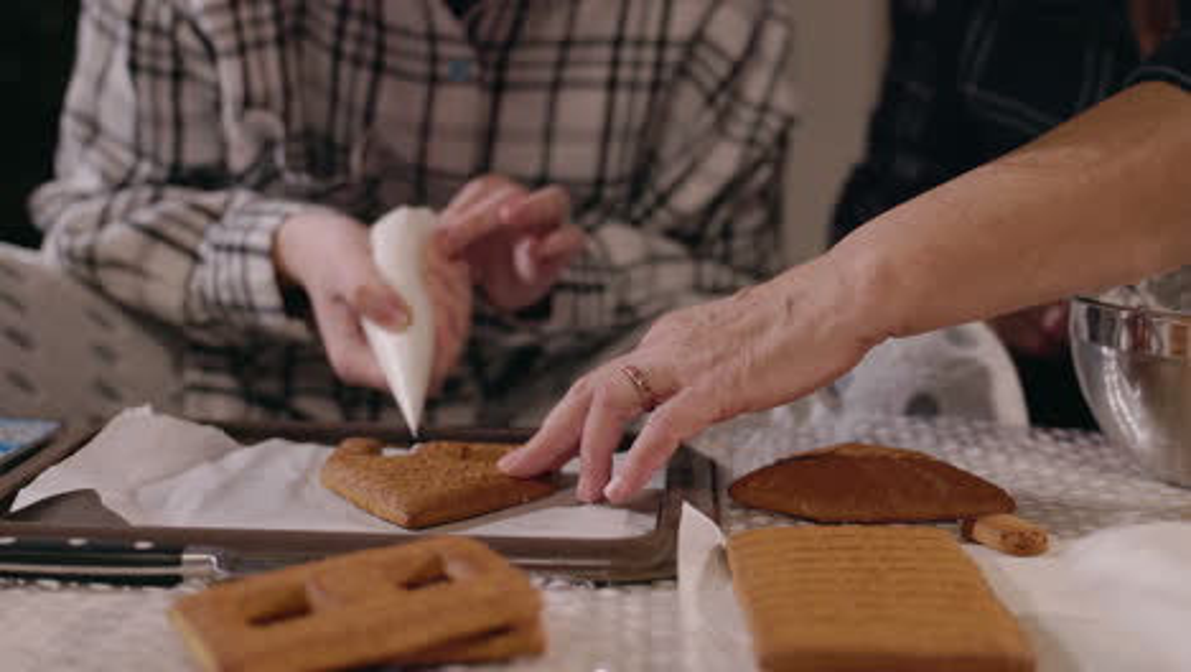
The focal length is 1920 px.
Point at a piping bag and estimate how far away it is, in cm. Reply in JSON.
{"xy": [413, 288], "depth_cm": 125.0}
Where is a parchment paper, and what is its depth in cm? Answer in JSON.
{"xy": [281, 490], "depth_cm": 105.2}
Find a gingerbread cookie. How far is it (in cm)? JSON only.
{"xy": [869, 487], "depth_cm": 103.6}
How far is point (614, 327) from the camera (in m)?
1.561
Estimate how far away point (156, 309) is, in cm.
147.1
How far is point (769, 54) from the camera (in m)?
1.618
